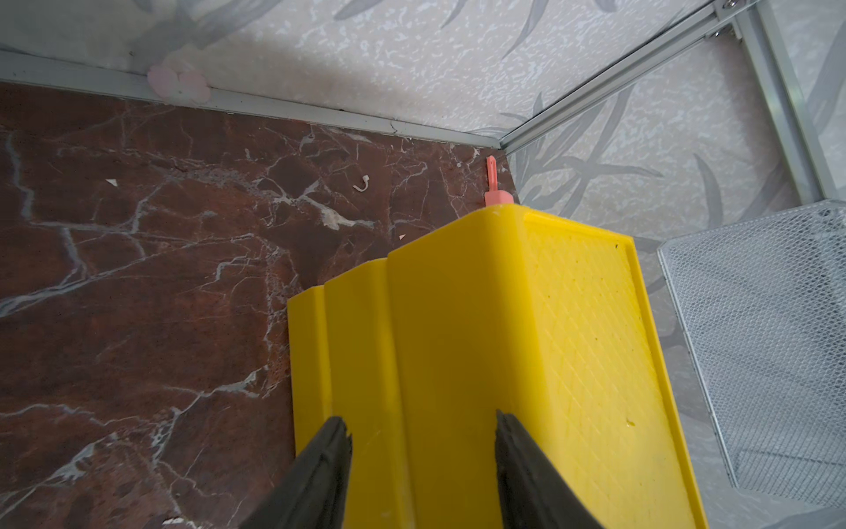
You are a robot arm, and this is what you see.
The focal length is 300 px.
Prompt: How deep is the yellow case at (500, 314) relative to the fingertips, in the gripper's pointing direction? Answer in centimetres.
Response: 2.1

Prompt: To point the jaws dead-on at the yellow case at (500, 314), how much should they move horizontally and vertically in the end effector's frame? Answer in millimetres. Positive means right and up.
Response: +27, +27

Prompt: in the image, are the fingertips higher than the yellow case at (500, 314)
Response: no

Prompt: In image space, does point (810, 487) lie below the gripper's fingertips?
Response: yes

